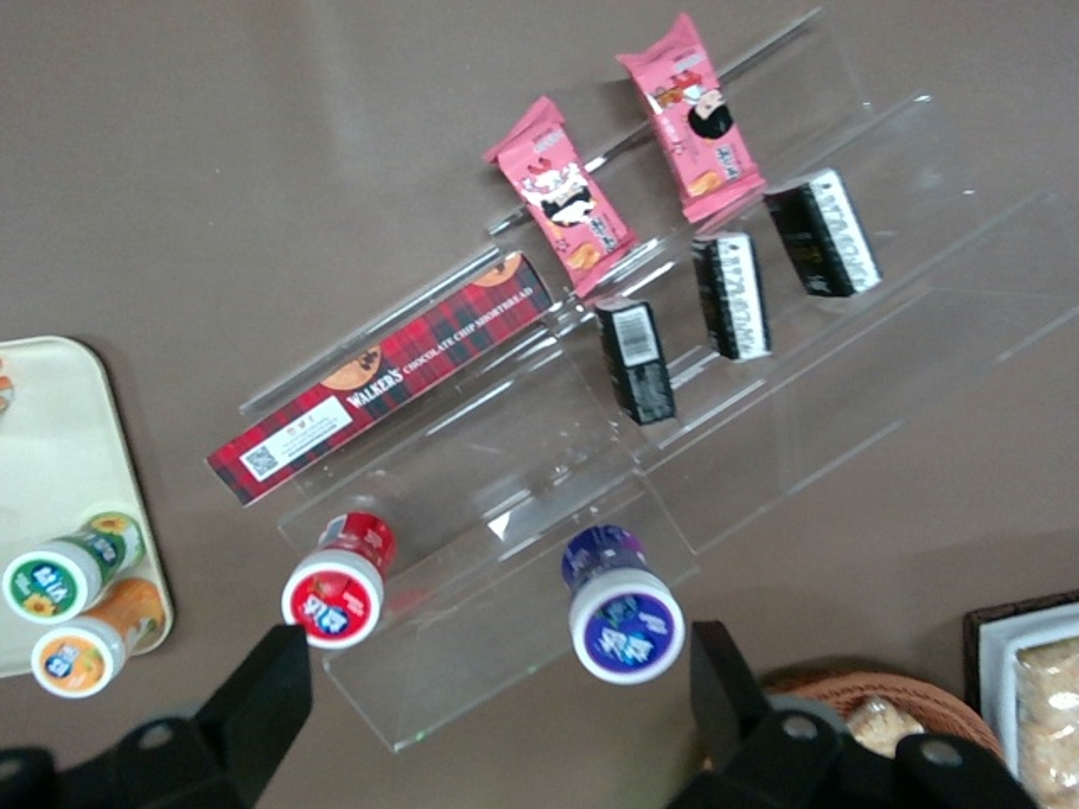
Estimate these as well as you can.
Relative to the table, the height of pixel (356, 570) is 17 cm.
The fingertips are 37 cm off the table.
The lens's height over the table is 52 cm.
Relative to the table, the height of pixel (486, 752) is 0 cm.
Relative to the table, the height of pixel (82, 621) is 8 cm.
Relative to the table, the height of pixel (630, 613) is 23 cm.
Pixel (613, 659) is 23 cm above the table.
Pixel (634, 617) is 23 cm above the table.
